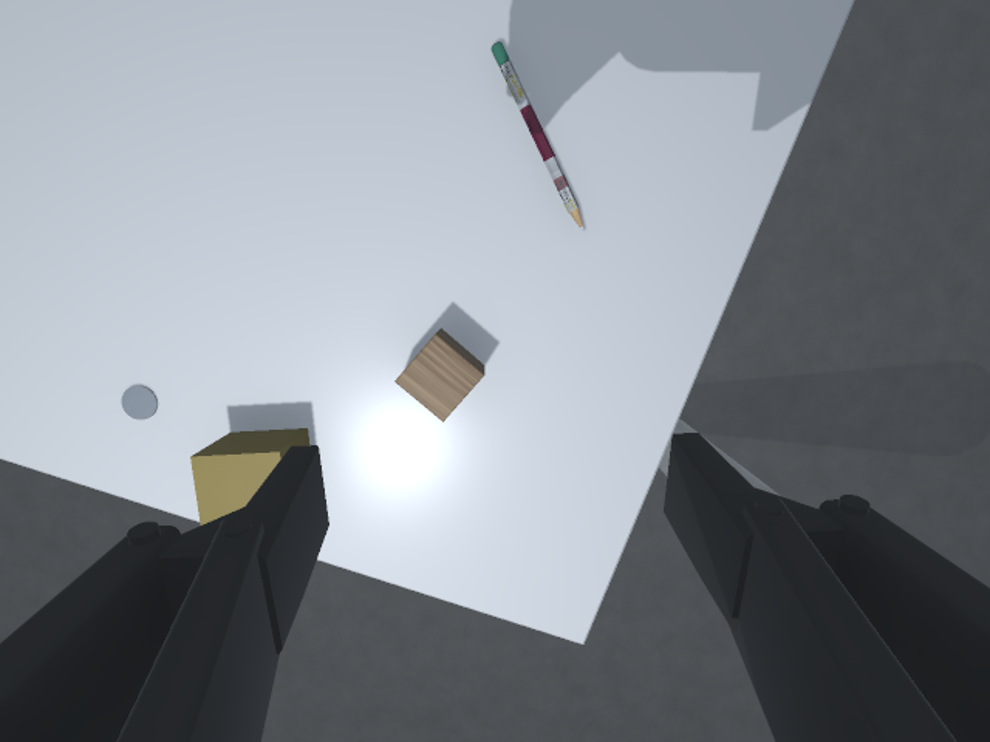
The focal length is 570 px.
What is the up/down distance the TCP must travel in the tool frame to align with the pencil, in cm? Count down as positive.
-8.2
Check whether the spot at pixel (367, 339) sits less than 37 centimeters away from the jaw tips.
Yes
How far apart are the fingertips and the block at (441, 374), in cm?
20.0
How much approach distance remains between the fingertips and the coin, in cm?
23.1
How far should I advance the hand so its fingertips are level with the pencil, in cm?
24.7
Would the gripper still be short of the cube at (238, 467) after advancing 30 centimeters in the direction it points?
No
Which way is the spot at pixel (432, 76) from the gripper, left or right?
left
